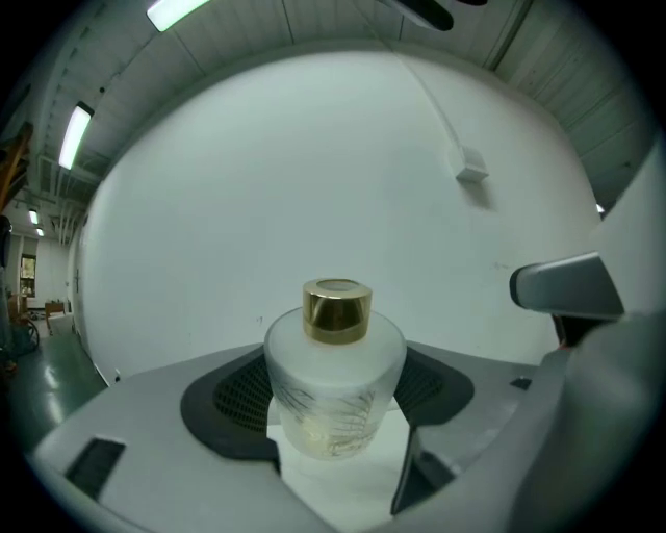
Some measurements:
Prompt: Depth reading at the point at (415, 228)? Use centimetres. Return JSON.
Response: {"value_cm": 29.9}

Prompt: Distance from camera to the point at (382, 211): does it exceed 45 centimeters? Return JSON.
Response: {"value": false}

Prompt: From this vantage point, how far off is the point at (224, 315)? Use centimetres. Return JSON.
Response: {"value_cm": 29.3}

Prompt: what's the real distance the point at (450, 275) to the point at (224, 315)
Use centimetres. Return JSON.
Response: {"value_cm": 49.2}

Prompt: What depth does the camera see the point at (202, 283) at? Use centimetres. Return JSON.
Response: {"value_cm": 30.4}

Prompt: Depth reading at the point at (269, 185)? Use centimetres. Return JSON.
Response: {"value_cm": 32.1}

